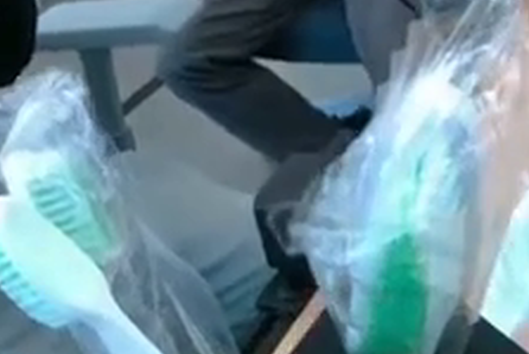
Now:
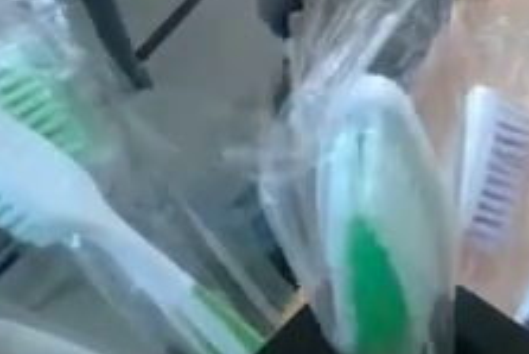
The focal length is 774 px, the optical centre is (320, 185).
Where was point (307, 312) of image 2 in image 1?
on the gripper
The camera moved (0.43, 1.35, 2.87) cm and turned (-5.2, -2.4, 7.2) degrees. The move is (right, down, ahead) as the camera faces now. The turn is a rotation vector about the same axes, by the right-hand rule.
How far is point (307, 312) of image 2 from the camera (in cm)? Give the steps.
Match in image 1: it moves with the camera, so can't triangulate
Depth by eye ≈ 9.2 cm
